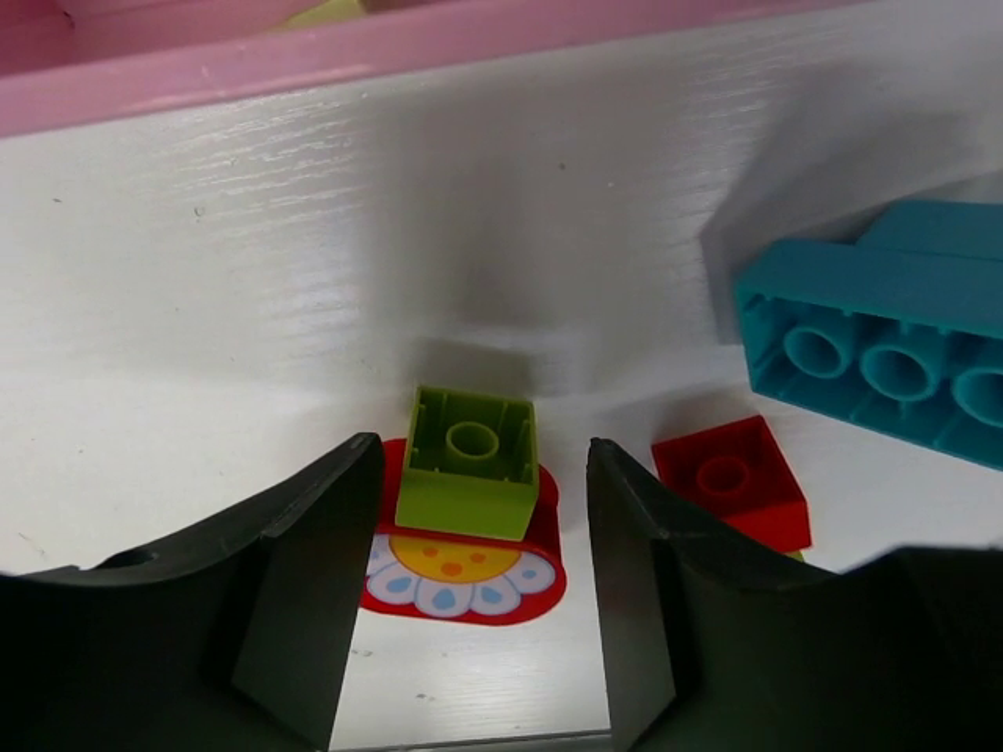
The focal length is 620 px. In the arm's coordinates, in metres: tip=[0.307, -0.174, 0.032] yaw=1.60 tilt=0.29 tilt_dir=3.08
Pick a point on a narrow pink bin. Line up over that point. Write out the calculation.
Narrow pink bin: at (82, 61)
Going straight down, the gripper lands at: (476, 450)
Error right in the image ≈ -0.072 m
Error up in the image ≈ 0.083 m
Image right, in the arm's axes = (cos(yaw), sin(yaw)) = (cos(1.60), sin(1.60)) = (-0.029, 1.000)
Image up, in the arm's axes = (-sin(yaw), cos(yaw)) = (-1.000, -0.029)
Move = error right × image right + error up × image up = -0.072 × (-0.029, 1.000) + 0.083 × (-1.000, -0.029) = (-0.081, -0.074) m
Goal = tip + move = (0.307, -0.174) + (-0.081, -0.074) = (0.226, -0.248) m
Distance to move = √((-0.081)² + (-0.074)²) = 0.110 m
Lined up before moving (within 0.02 m)? 0.110 ≥ 0.02, so no
